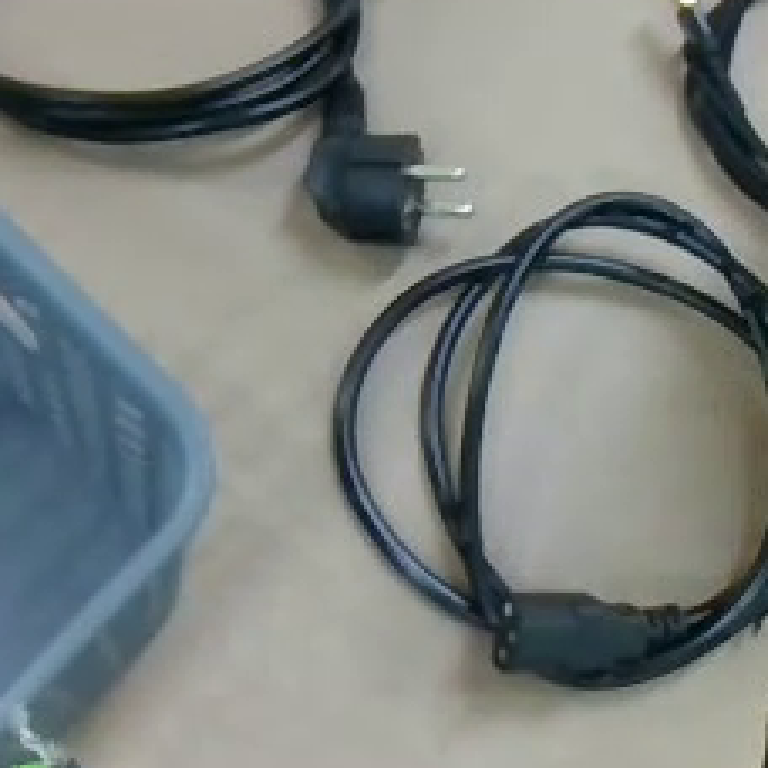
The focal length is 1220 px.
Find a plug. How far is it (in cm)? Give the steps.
Position in the image: (365, 180)
Opposite edges: (335, 228), (414, 136)
Size in pixels = √((414 − 335)² + (228 − 136)²) = 121 px
Physical size ≈ 4.1 cm
Depth = focal length × physical size / size in pixels = 1220 × 4.1 / 121 = 41.3 cm
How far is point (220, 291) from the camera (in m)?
0.40
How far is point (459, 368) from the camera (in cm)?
40.2
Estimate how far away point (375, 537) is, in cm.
37.8
